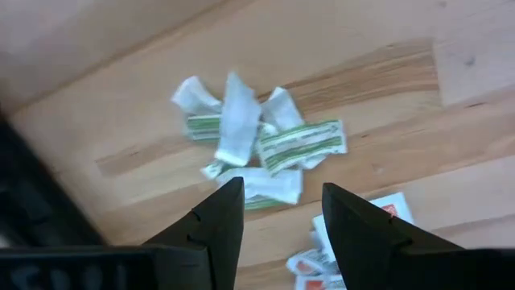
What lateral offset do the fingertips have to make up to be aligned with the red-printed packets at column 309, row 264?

right by 1.1in

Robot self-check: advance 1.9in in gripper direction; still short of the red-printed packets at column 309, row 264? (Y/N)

Y

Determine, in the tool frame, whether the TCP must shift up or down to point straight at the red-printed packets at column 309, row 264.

down

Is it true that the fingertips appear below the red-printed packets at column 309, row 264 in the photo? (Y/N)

N

